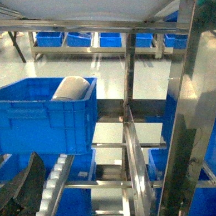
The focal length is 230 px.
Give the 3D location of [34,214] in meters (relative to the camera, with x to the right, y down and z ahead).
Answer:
(-0.029, 0.042, 0.089)

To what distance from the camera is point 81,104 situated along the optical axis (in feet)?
2.002

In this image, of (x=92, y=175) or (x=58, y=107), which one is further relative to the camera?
(x=92, y=175)

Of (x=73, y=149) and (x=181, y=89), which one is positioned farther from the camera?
(x=73, y=149)

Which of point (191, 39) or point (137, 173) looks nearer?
point (191, 39)

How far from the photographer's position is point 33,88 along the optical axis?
1.038 metres

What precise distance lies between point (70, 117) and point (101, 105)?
1.475 ft

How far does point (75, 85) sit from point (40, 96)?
225mm

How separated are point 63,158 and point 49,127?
10.1cm

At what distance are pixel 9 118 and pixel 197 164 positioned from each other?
21.10 inches

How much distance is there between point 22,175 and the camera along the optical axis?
0.084 m

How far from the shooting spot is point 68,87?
909 millimetres

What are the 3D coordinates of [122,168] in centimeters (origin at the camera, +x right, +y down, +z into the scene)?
(8.1, 34.4, 125.2)

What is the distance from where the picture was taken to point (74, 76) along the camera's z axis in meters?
0.949

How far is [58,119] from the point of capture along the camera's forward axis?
62.1 cm

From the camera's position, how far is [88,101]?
2.121ft

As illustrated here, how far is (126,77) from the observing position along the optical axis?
975mm

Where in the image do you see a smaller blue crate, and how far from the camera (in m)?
(34, 113), 0.611 m
